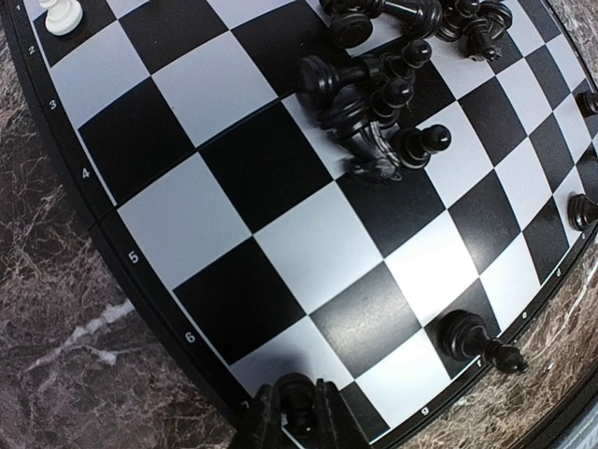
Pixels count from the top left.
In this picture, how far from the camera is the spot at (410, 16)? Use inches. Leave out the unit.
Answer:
3.6
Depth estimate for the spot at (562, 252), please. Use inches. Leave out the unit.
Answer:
4.8
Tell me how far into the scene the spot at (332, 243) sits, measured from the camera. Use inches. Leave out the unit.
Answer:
4.1
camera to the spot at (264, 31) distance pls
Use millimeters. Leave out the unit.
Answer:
99
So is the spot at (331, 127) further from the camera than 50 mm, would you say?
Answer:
Yes
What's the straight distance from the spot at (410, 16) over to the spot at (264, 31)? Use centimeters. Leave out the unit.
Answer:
5.3
